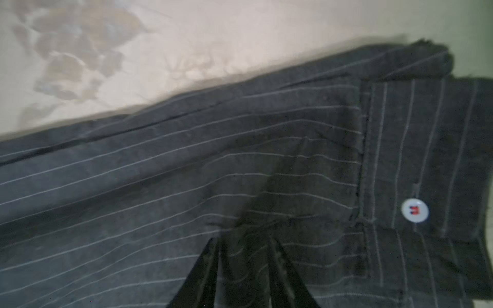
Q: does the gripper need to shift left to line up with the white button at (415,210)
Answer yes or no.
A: No
